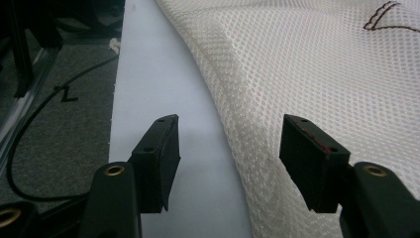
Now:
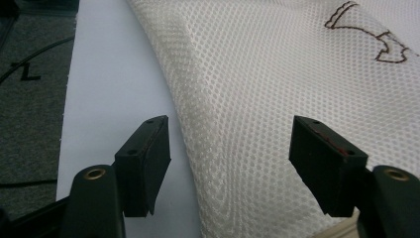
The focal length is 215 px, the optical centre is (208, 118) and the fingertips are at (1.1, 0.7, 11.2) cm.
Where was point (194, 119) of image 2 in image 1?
[240, 120]
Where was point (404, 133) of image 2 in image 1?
out of view
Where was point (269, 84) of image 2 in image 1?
[311, 87]
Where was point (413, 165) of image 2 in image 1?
out of view
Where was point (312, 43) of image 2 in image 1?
[352, 45]
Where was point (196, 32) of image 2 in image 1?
[235, 38]
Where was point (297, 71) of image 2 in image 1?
[339, 74]
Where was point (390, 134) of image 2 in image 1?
out of view
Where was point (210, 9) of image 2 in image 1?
[247, 17]
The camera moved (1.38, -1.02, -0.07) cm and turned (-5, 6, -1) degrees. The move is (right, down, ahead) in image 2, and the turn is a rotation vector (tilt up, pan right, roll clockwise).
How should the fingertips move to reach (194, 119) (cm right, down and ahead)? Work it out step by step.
In image 1: (240, 120)
Lens distortion: small
Without the rotation = (240, 120) rotated by (5, -6, 1) degrees = (217, 102)
Parallax in x = 217 - 194 = 23 px
Pixels from centre = 217 - 208 = 9 px
Depth = (focal length × move right - pixels from centre × move ahead) / parallax = (215 × 1.38 - 9 × (-0.07)) / 23 = (296.7 - (-0.63)) / 23 = 297.33 / 23 = 12.9 cm
Right of the camera = (x - centre x) × depth / focal length = (194 - 208) × 12.9 / 215 = -0.8 cm
Down from the camera = (y - centre y) × depth / focal length = (119 - 118) × 12.9 / 215 = 0.1 cm
From the fingertips = (right, down, depth) - fingertips = (-0.8, 0.1, 12.9) - (1.1, 0.7, 11.2) = (-1.9, -0.6, 1.7) cm
Between the fingers? no
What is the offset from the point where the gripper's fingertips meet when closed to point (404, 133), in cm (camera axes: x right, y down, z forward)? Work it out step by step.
In image 1: out of view, so can't triangulate
Estimated depth ≈ 14.5 cm
Right of the camera = (x - centre x) × depth / focal length = (404 - 208) × 14.5 / 215 = 13.2 cm
Down from the camera = (y - centre y) × depth / focal length = (133 - 118) × 14.5 / 215 = 1.0 cm
From the fingertips = (right, down, depth) - fingertips = (13.2, 1.0, 14.5) - (1.1, 0.7, 11.2) = (12.1, 0.3, 3.3) cm
Between the fingers? no
